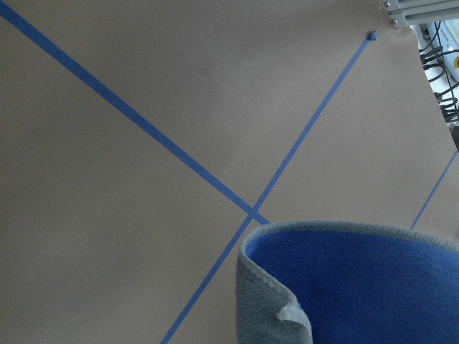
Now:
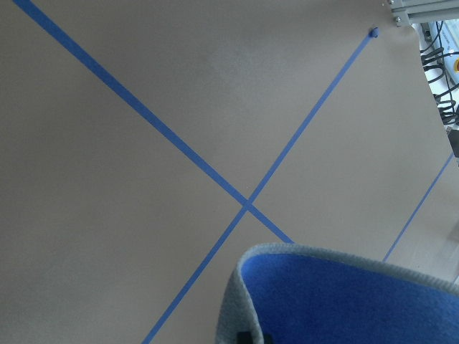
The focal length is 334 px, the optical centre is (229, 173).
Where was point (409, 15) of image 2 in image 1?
[406, 17]
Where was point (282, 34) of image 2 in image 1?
[280, 42]
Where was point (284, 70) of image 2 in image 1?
[284, 78]
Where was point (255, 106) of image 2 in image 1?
[256, 115]
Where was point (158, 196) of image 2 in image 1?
[163, 209]
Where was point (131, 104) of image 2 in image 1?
[133, 119]
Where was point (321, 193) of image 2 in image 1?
[326, 198]
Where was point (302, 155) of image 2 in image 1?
[305, 161]
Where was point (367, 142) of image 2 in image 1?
[370, 144]
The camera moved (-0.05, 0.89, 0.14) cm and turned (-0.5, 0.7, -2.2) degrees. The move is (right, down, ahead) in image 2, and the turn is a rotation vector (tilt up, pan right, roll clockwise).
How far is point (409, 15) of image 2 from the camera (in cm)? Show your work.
In image 1: (406, 17)
Lens distortion: small
Corrected for the turn = (406, 17) rotated by (0.5, -0.7, 2.2) degrees = (407, 21)
Shift in y = 21 - 15 = 6 px, too small to triangulate
Estimated depth ≈ 56.5 cm
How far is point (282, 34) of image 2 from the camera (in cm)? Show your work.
In image 1: (280, 42)
Lens distortion: small
Corrected for the turn = (280, 42) rotated by (0.5, -0.7, 2.2) degrees = (281, 41)
Shift in y = 41 - 34 = 7 px, too small to triangulate
Estimated depth ≈ 45.1 cm
